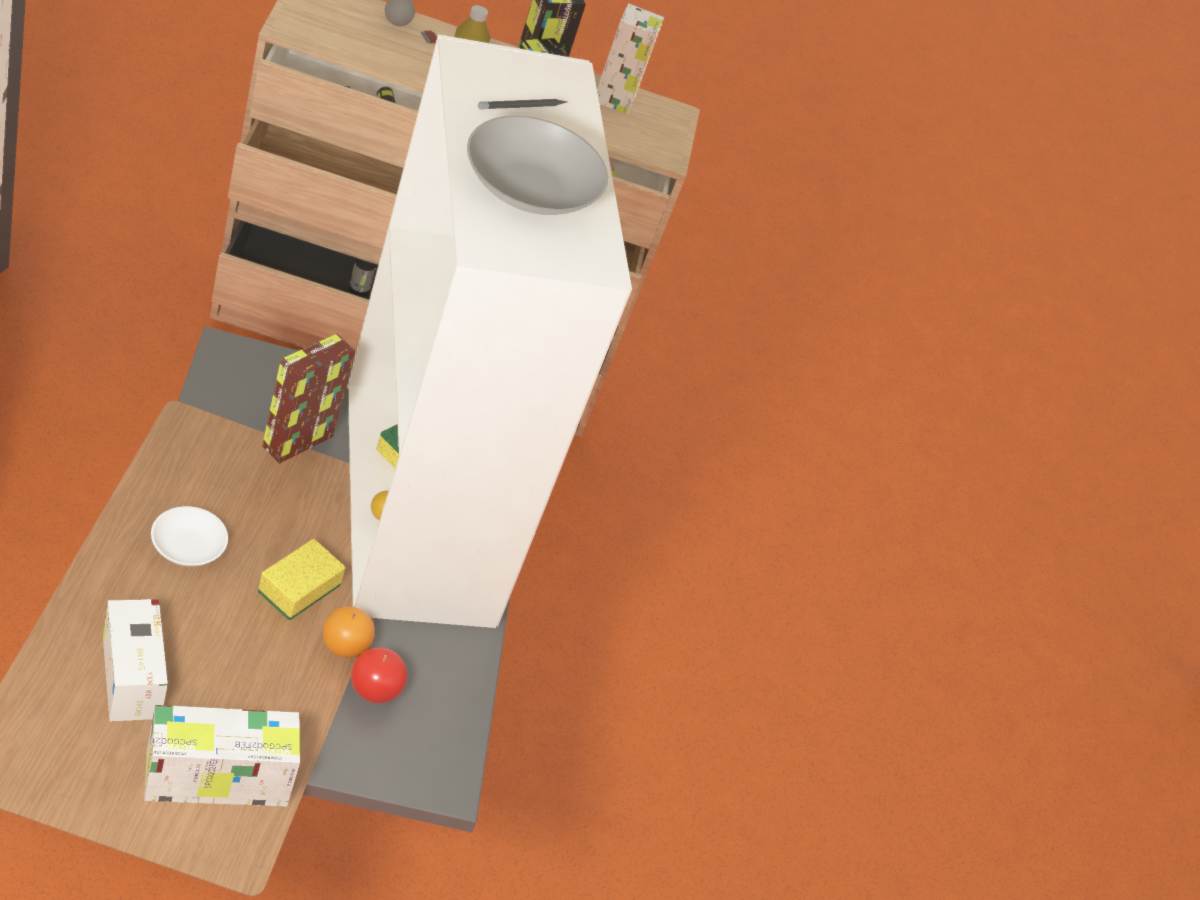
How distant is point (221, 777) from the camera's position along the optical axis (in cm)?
203.7

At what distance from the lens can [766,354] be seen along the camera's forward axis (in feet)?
13.67

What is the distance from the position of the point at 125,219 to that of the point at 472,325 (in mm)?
2143

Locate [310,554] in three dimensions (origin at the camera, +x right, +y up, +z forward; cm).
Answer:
(-37.3, -13.5, 231.0)

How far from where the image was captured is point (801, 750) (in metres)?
3.41

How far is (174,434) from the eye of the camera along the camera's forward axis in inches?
95.90

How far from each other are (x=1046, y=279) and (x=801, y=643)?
1575mm

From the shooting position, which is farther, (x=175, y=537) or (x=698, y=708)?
(x=698, y=708)

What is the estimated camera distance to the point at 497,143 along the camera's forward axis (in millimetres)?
2022

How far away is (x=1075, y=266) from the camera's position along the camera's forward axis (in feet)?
15.64

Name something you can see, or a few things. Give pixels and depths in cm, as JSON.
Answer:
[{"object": "bowl", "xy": [189, 536], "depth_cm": 232.2}, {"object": "box", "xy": [307, 397], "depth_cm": 238.4}]

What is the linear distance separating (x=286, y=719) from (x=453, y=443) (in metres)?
0.37

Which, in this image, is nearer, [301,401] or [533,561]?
[301,401]

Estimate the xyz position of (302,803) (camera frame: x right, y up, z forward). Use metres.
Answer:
(-0.503, -0.598, 3.033)

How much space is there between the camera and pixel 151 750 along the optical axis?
201.7cm

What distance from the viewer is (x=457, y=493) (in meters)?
2.16

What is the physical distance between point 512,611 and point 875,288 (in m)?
1.50
